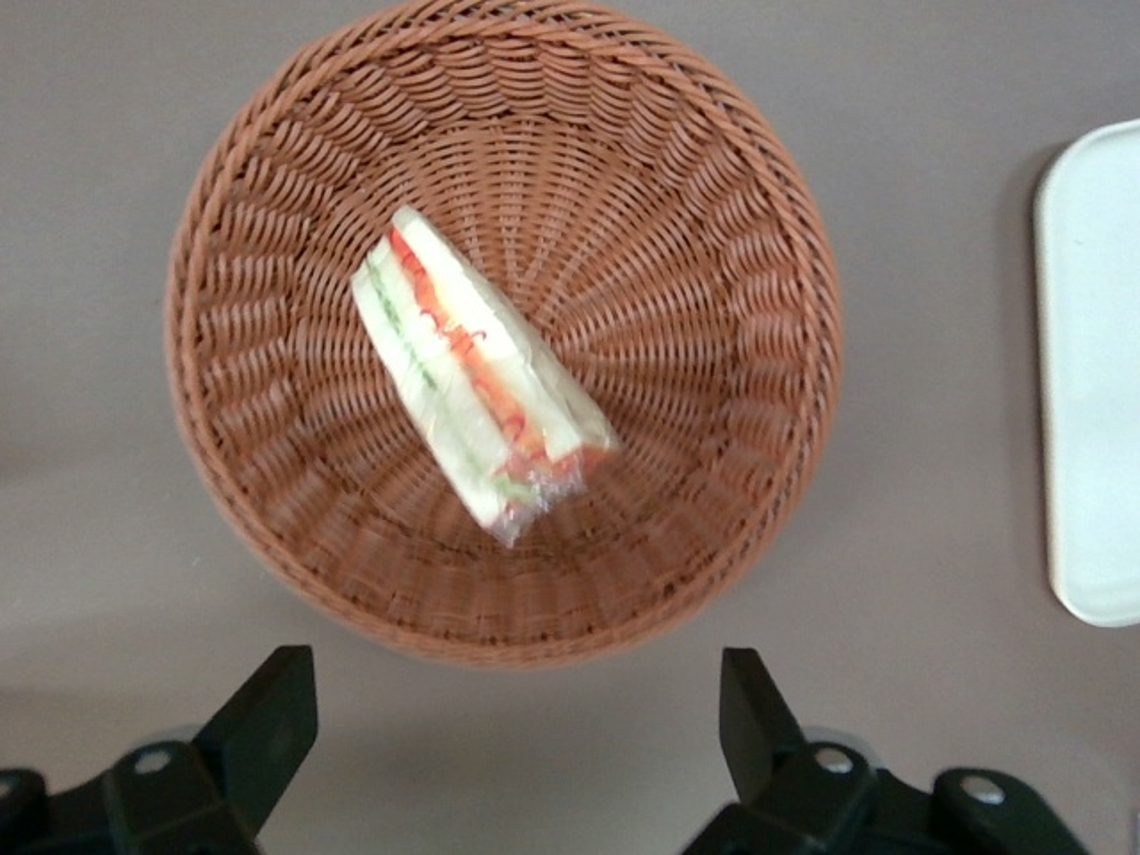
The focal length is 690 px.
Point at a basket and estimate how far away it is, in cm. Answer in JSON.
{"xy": [713, 266], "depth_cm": 33.0}
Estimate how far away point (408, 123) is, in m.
0.31
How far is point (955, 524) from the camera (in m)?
0.38
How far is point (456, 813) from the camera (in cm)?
42.0
